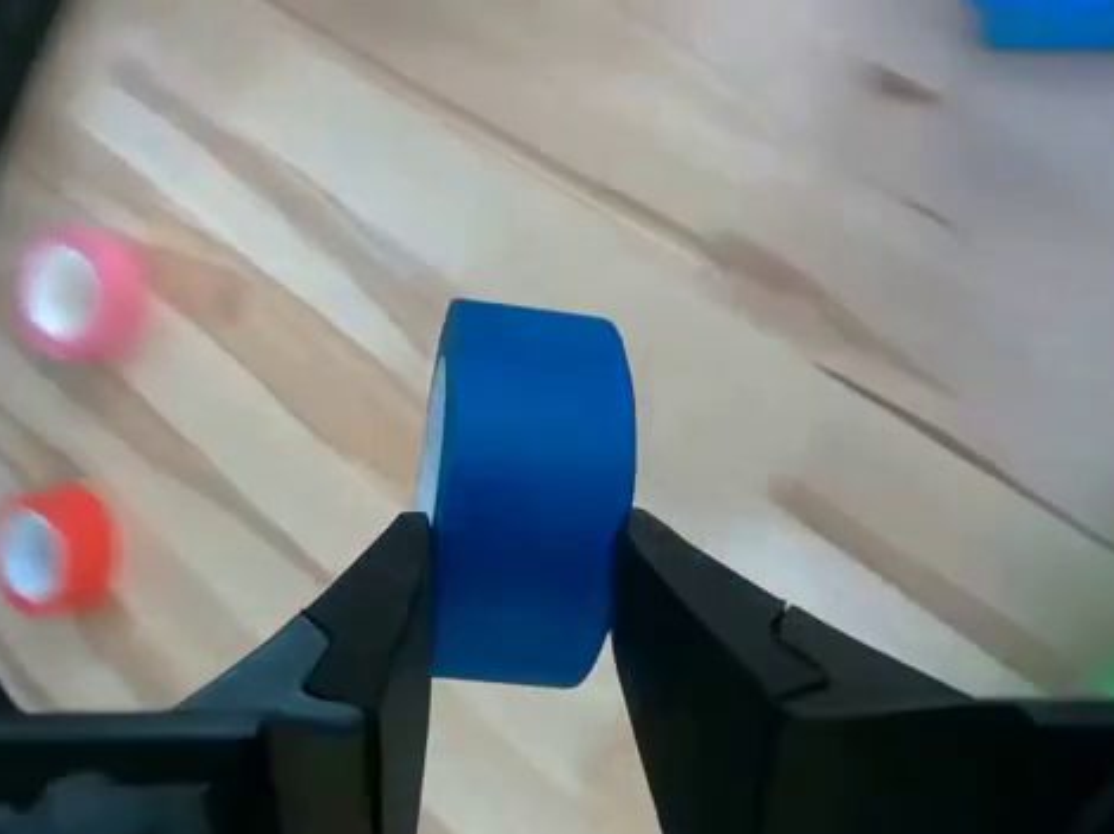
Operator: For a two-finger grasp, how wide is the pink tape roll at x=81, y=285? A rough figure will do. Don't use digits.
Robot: Six centimetres
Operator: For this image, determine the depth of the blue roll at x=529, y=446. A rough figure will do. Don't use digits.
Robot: Ten centimetres
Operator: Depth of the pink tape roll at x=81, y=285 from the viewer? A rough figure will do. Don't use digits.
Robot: Thirty-six centimetres
